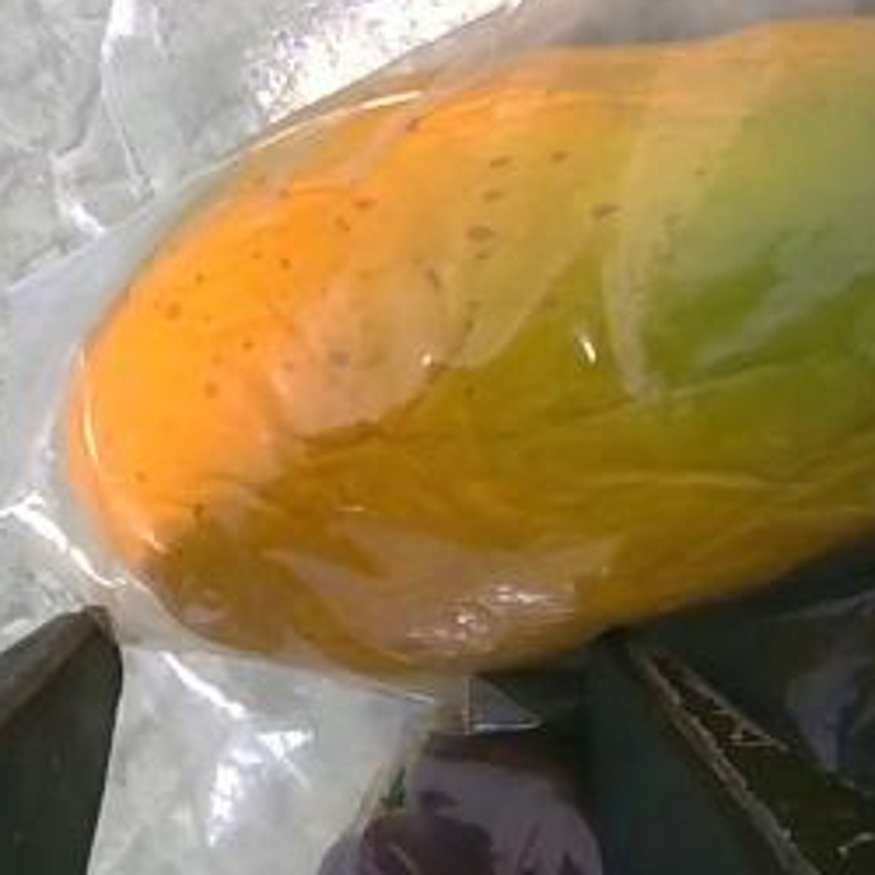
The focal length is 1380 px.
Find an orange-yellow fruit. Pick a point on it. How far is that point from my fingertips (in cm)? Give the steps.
Where the fingertips would meet: at (346, 655), depth ≈ 14.9 cm
Orange-yellow fruit: at (526, 358), depth ≈ 12.2 cm
Forward = object depth − fingertip depth = 12.2 − 14.9 = -2.7 cm
Right of the fingertips ≈ 1.7 cm
Down from the fingertips ≈ -3.0 cm
Total distance = √(forward² + right² + down²) = √((-2.7)² + 1.7² + (-3.0)²) = 4.4 cm
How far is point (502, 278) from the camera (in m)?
0.122
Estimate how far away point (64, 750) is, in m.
0.130
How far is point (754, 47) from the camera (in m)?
0.129
